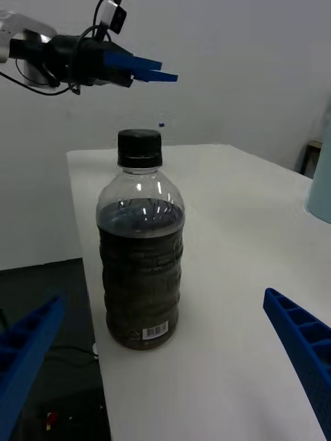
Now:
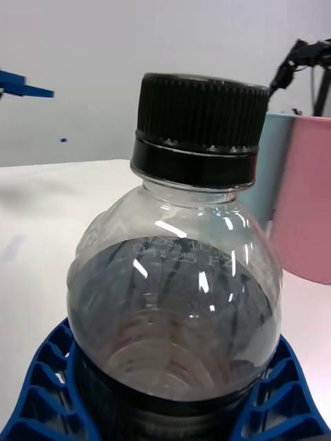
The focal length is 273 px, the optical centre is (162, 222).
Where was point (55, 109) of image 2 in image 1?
[157, 95]
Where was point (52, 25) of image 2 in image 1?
[162, 14]
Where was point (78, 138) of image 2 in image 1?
[175, 123]
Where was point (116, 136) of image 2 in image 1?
[212, 121]
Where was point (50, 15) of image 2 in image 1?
[161, 4]
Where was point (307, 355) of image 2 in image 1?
out of view
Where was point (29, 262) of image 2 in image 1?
hidden
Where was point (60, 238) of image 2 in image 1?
hidden
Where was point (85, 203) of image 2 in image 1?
[194, 183]
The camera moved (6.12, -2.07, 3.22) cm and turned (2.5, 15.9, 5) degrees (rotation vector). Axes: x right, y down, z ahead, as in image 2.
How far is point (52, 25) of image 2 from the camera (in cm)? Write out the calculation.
Match in image 1: (162, 14)
Lens distortion: too large to triangulate
Estimated depth ≈ 116.0 cm
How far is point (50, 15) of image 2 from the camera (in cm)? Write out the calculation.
Match in image 1: (161, 4)
Lens distortion: too large to triangulate
Estimated depth ≈ 114.2 cm
